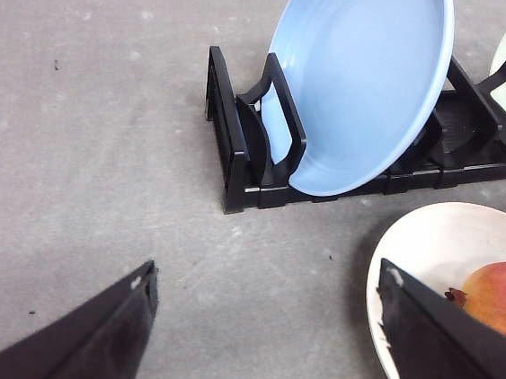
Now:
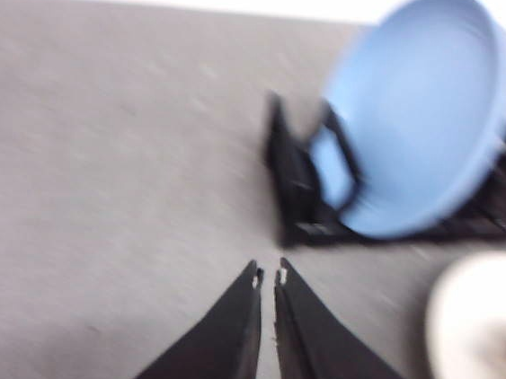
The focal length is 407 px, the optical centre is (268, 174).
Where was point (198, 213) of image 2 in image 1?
[137, 179]
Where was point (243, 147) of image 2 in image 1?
[185, 102]
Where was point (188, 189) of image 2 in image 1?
[125, 153]
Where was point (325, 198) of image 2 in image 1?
[270, 157]
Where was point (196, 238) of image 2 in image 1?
[136, 207]
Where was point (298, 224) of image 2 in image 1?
[244, 189]
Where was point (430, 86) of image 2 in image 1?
[374, 32]
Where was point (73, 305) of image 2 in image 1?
[5, 290]
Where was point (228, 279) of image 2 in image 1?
[171, 248]
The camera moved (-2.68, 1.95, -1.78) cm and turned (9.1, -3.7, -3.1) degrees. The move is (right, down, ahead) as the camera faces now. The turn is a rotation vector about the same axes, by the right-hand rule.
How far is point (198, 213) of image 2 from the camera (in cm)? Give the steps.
Match in image 1: (137, 179)
Lens distortion: small
Without the rotation = (137, 179) rotated by (-9.1, 3.7, 3.1) degrees = (162, 237)
Shift in x = 162 - 198 = -36 px
Pixels from centre = 162 - 268 = -106 px
Depth = (focal length · move right - pixels from centre · move ahead) / shift = (407 · (-2.68) - (-106) · (-1.78)) / (-36) = (-1090.76 - 188.68) / (-36) = -1279.44 / (-36) = 35.5 cm
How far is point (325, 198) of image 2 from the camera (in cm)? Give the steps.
Match in image 1: (270, 157)
Lens distortion: small
Without the rotation = (270, 157) rotated by (-9.1, 3.7, 3.1) degrees = (296, 223)
Shift in x = 296 - 325 = -29 px
Pixels from centre = 296 - 268 = 28 px
Depth = (focal length · move right - pixels from centre · move ahead) / shift = (407 · (-2.68) - 28 · (-1.78)) / (-29) = (-1090.76 - (-49.84)) / (-29) = -1040.92 / (-29) = 35.9 cm
